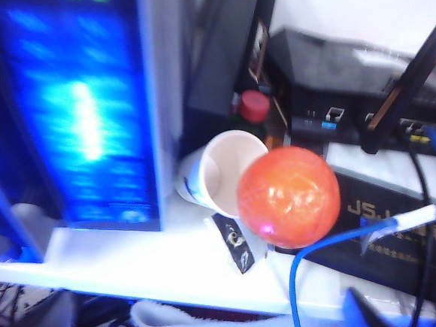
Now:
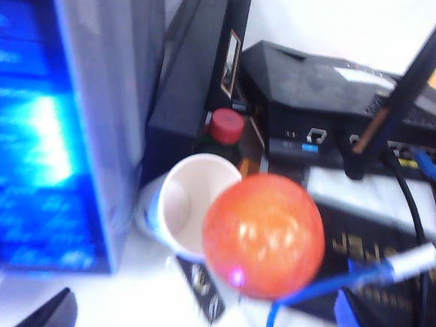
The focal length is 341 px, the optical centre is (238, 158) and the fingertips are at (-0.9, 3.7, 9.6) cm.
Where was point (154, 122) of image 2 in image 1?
[191, 103]
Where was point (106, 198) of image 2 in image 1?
[162, 166]
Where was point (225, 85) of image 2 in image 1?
[252, 69]
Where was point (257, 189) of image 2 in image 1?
[283, 158]
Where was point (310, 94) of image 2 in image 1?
[329, 77]
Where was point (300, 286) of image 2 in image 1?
[319, 237]
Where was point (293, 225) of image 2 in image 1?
[314, 187]
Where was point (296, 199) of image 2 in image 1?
[316, 167]
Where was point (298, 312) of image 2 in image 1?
[317, 266]
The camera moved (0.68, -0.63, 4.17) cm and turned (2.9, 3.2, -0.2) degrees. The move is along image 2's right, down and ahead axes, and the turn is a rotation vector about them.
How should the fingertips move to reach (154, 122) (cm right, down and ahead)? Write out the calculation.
Same point in image 1: (191, 103)
Lens distortion: small
Without the rotation = (191, 103) rotated by (-2.9, -3.2, 0.2) degrees = (172, 120)
Disparity in x = 172 - 154 = 18 px
Pixels from centre = 172 - 238 = -66 px
Depth = (focal length * move right - pixels from centre * move ahead) / disparity = (341 * 0.68 - (-66) * 4.17) / 18 = (231.88 - (-275.22)) / 18 = 507.1 / 18 = 28.2 cm
Right of the camera = (x - centre x) * depth / focal length = (154 - 238) * 28.2 / 341 = -6.9 cm
Down from the camera = (y - centre y) * depth / focal length = (122 - 158) * 28.2 / 341 = -3.0 cm
From the fingertips = (right, down, depth) - fingertips = (-6.9, -3.0, 28.2) - (-0.9, 3.7, 9.6) = (-6.0, -6.7, 18.6) cm
Between the fingers? no
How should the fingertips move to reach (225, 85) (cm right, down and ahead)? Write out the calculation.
Same point in image 1: (252, 69)
Lens distortion: small
Without the rotation = (252, 69) rotated by (-2.9, -3.2, 0.2) degrees = (233, 87)
Disparity in x = 233 - 225 = 8 px, too small to triangulate
Depth by eye ≈ 30.7 cm
Right of the camera = (x - centre x) * depth / focal length = (225 - 238) * 30.7 / 341 = -1.2 cm
Down from the camera = (y - centre y) * depth / focal length = (85 - 158) * 30.7 / 341 = -6.6 cm
From the fingertips = (right, down, depth) - fingertips = (-1.2, -6.6, 30.7) - (-0.9, 3.7, 9.6) = (-0.3, -10.3, 21.1) cm
Between the fingers? no
